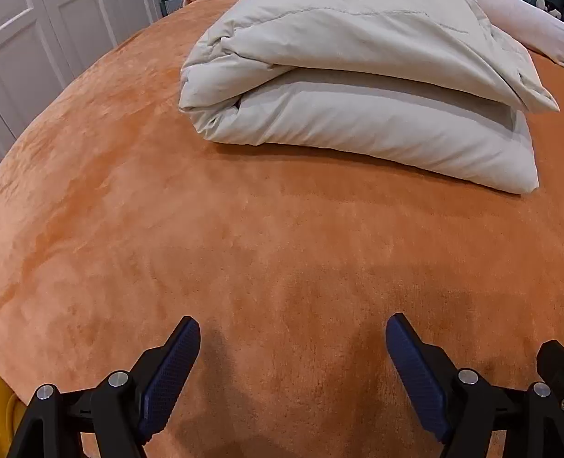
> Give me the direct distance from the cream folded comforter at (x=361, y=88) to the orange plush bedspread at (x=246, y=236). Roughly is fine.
110 mm
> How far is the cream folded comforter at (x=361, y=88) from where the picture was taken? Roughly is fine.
151 mm
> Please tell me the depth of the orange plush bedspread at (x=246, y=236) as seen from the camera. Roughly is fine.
157 mm
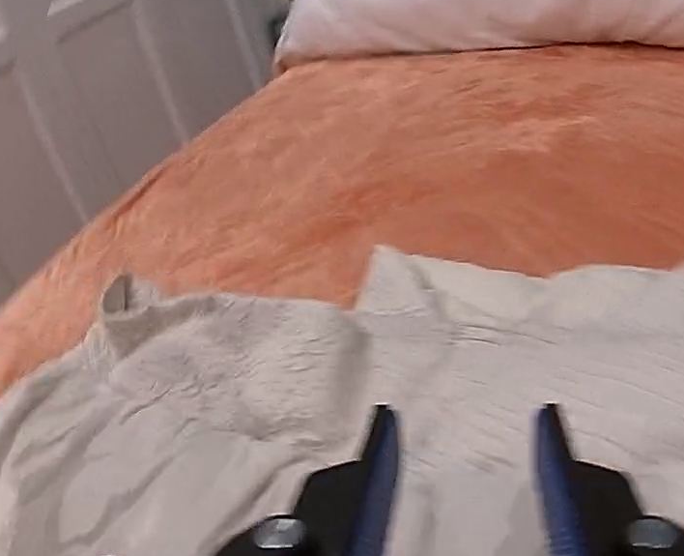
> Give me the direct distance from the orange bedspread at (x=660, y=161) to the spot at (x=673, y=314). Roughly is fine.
263 mm
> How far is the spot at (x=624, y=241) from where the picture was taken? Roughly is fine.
409 mm
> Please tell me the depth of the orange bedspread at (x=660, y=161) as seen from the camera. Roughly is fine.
480 mm
